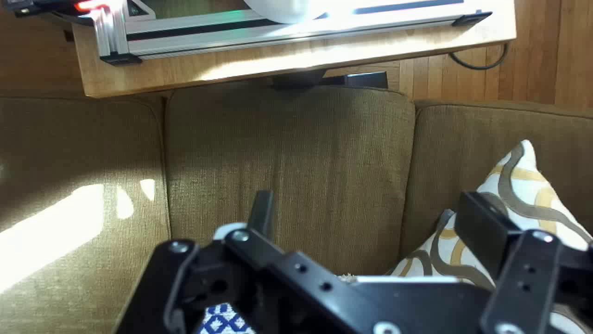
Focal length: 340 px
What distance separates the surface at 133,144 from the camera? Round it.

I'd say 28 in.

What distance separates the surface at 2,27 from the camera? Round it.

I'd say 43 in.

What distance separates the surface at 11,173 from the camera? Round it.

I'd say 28 in.

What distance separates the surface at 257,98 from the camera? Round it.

I'd say 28 in.

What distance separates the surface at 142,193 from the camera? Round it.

I'd say 29 in.

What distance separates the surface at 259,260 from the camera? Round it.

I'd say 4 in.

